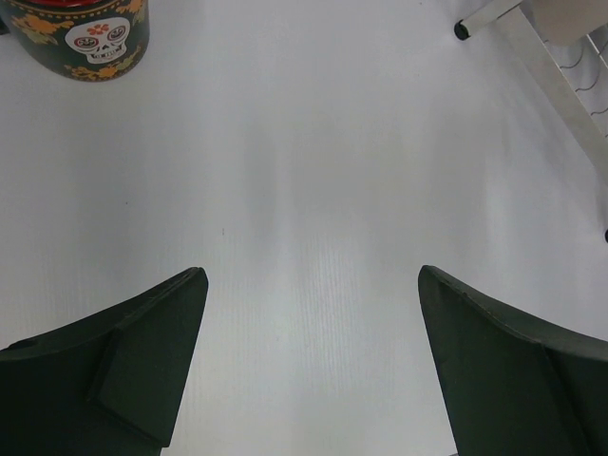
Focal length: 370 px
### Camera-to-cup range?
[A] 14.4in
[B] 21.2in
[C] 9.7in
[C]

### Quick one: is the cup leftward of the tool tip?
[A] Yes
[B] No
[A]

